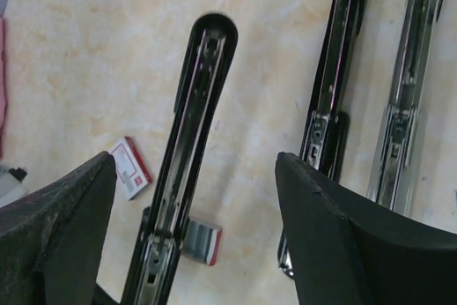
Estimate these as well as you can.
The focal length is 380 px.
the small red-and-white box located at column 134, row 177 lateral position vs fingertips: 8.4 centimeters left
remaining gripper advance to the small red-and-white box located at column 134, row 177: 14.9 centimeters
